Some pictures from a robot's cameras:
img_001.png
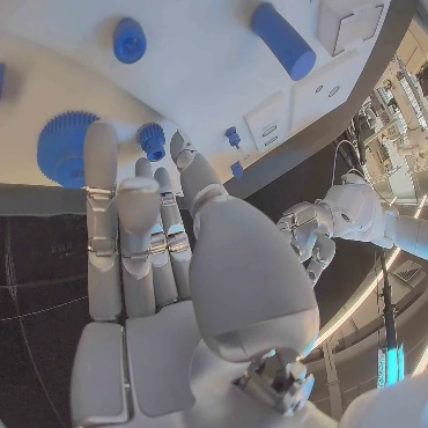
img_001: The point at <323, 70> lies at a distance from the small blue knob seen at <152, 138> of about 198 mm.
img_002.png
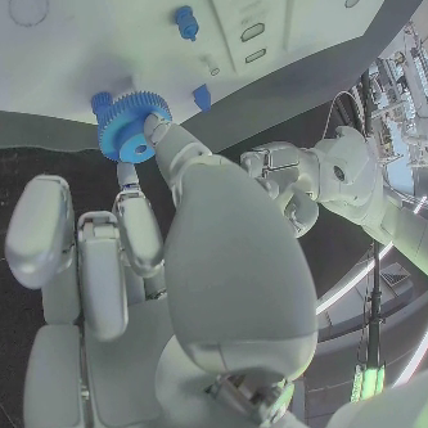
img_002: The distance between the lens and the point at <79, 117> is 138 mm.
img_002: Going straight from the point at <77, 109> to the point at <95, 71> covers 51 mm.
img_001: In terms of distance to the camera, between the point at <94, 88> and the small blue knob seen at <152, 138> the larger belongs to the small blue knob seen at <152, 138>.
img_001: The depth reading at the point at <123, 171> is 145 mm.
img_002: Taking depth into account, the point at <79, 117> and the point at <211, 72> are 150 mm apart.
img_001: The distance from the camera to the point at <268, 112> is 163 mm.
